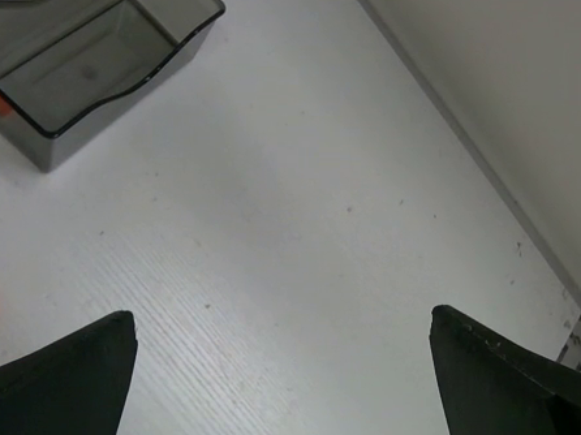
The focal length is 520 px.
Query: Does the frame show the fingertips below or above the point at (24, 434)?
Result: above
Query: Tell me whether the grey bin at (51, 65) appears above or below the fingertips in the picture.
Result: above
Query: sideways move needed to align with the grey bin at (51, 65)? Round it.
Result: 17 cm to the left
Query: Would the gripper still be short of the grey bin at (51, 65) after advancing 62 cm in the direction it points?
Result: no
